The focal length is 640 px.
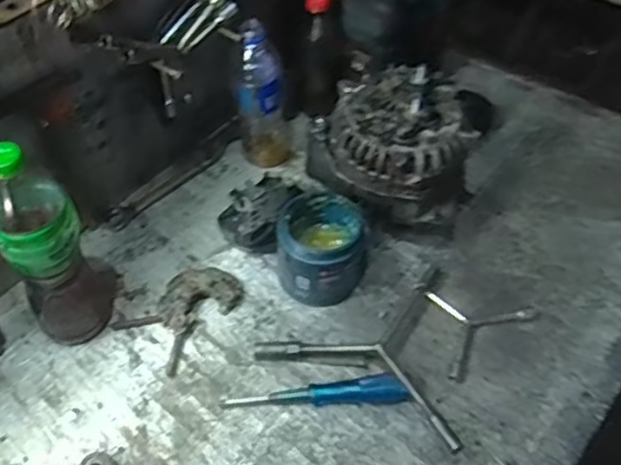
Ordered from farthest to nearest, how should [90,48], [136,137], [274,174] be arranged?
1. [274,174]
2. [136,137]
3. [90,48]

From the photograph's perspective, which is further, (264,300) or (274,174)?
(274,174)

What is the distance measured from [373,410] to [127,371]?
10.47 inches

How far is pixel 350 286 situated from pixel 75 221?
1.027 feet

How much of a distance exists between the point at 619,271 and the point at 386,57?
0.384m

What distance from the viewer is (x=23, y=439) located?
2.099 ft

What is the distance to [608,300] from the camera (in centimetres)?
79.2

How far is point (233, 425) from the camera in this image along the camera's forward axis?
0.664 meters

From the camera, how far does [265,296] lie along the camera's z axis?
2.504ft

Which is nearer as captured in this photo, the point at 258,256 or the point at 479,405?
the point at 479,405

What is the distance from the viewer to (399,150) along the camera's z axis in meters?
0.702

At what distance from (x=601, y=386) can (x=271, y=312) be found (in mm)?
348

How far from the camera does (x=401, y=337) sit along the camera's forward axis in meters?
0.736

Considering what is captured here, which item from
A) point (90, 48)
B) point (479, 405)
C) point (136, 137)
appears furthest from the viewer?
point (136, 137)

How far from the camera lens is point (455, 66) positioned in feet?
3.596

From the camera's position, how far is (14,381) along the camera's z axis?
0.678 metres

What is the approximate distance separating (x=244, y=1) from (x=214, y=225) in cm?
28.7

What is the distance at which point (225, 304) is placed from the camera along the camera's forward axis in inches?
29.46

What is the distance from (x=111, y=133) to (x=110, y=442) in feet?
1.152

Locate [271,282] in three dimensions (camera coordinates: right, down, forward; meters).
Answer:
(-0.048, 0.060, 0.776)

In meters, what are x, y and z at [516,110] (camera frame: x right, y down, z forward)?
(0.300, -0.182, 0.997)

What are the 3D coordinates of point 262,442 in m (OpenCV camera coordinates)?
(-0.050, 0.212, 0.656)

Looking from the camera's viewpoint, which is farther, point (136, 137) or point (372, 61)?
point (372, 61)
